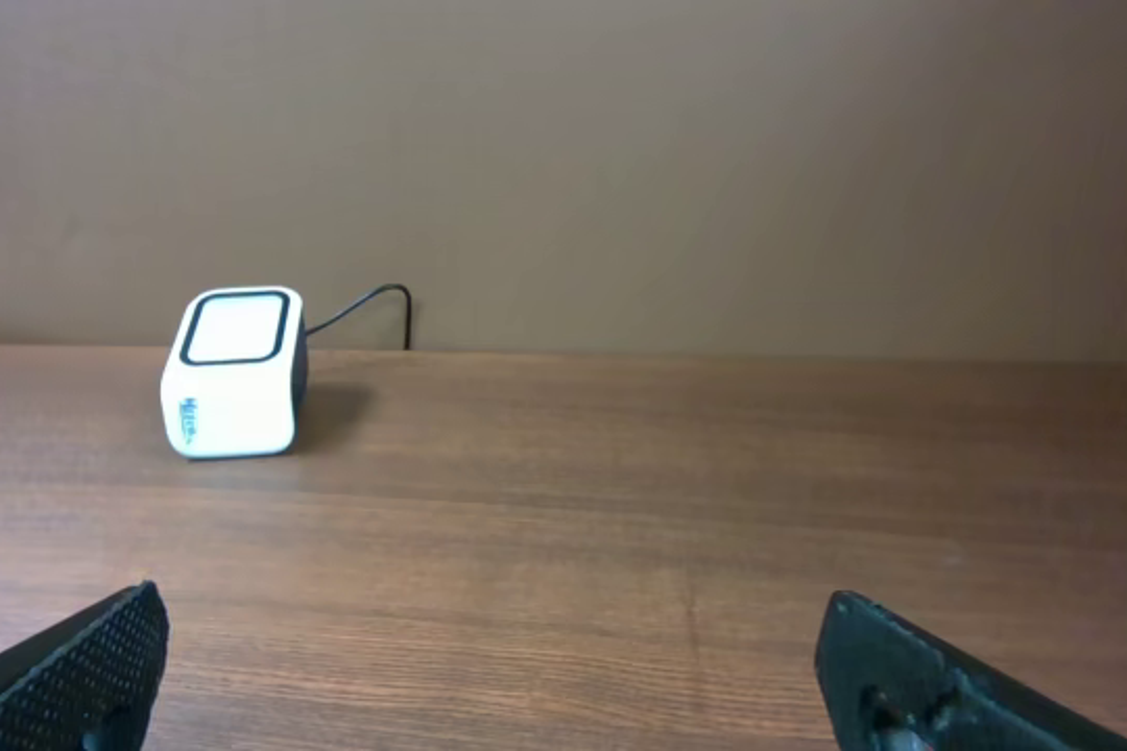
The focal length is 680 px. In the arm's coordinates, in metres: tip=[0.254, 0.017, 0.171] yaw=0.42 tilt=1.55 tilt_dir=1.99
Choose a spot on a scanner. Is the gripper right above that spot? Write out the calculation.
Scanner: at (234, 374)
Going straight down, the gripper lands: below the picture
Offset right in the picture ≈ -0.183 m
Offset up in the picture ≈ 0.347 m
Picture right, in the arm's axes = (cos(yaw), sin(yaw)) = (cos(0.42), sin(0.42)) = (0.913, 0.408)
Picture up, in the arm's axes = (-sin(yaw), cos(yaw)) = (-0.408, 0.913)
Move = offset right × picture right + offset up × picture up = -0.183 × (0.913, 0.408) + 0.347 × (-0.408, 0.913) = (-0.309, 0.242) m
New position = tip + move = (0.254, 0.017) + (-0.309, 0.242) = (-0.055, 0.259) m
Distance to move = √((-0.309)² + 0.242²) = 0.392 m
Lined up (within 0.02 m)? 0.392 ≥ 0.02, so no
